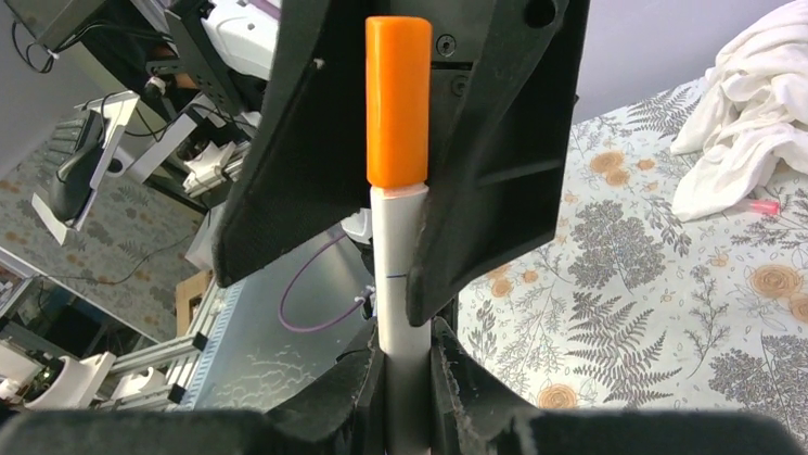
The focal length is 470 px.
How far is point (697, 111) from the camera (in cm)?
57.1
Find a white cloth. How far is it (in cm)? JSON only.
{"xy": [783, 98], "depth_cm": 48.0}
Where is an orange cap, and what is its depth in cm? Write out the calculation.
Position in the image: (398, 98)
Opposite edges: (366, 103), (430, 103)
Span in pixels = 430 - 366 = 64 px
Real span ≈ 1.3 cm
Distance = focal length * real span / span in pixels = 470 * 1.3 / 64 = 9.5 cm
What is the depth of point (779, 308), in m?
0.428
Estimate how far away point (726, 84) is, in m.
0.516
